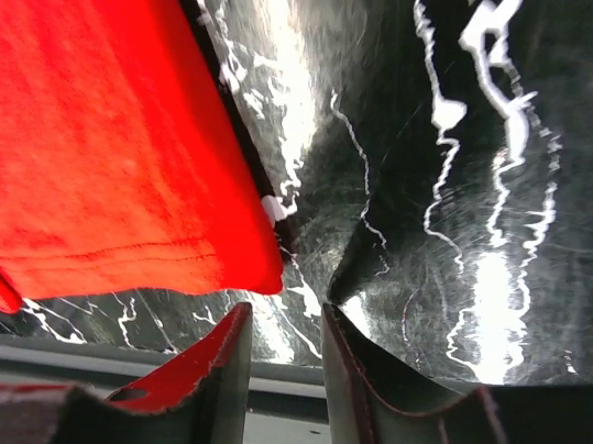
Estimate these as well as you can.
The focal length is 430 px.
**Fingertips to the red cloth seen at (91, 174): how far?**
3.1 inches

